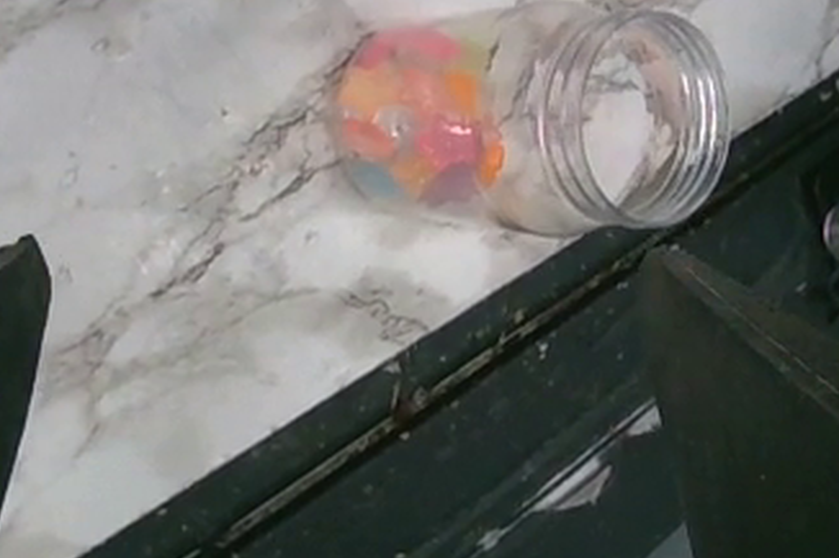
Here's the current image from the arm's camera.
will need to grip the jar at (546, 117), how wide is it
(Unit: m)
0.068

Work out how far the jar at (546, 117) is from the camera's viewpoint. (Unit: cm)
27.4

